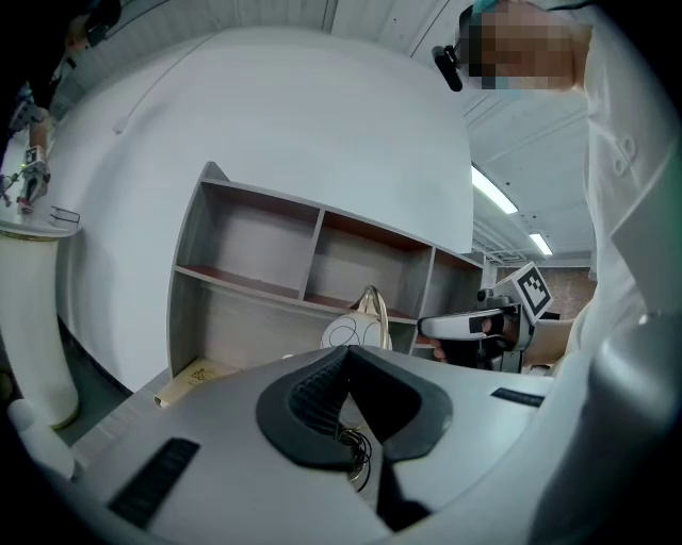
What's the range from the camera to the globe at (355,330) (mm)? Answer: That's 255 millimetres.
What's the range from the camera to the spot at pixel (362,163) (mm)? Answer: That's 514 millimetres.
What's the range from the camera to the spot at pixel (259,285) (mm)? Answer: That's 372 millimetres.
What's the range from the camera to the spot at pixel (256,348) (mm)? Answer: That's 434 millimetres.
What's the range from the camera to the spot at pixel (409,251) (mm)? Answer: That's 516 millimetres.
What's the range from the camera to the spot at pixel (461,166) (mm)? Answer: That's 637 millimetres.
